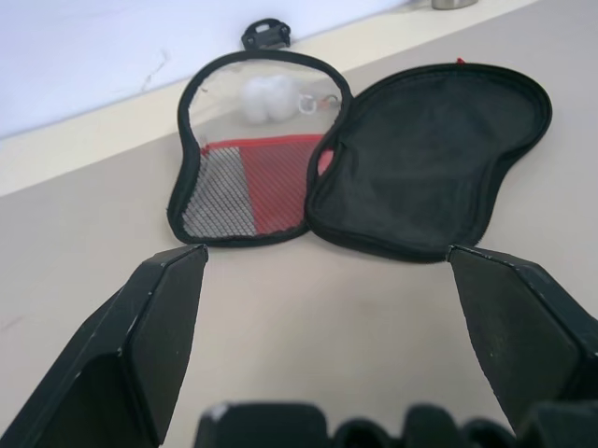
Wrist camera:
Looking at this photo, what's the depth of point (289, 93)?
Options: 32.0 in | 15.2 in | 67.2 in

15.2 in

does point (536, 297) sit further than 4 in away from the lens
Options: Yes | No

No

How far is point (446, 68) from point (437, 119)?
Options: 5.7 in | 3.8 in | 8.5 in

3.8 in

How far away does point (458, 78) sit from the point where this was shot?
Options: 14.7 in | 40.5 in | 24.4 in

14.7 in

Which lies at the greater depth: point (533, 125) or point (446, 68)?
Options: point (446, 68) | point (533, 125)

point (446, 68)

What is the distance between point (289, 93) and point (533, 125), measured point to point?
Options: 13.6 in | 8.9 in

8.9 in

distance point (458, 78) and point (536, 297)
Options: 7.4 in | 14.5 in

14.5 in

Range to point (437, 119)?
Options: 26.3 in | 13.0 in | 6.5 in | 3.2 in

13.0 in

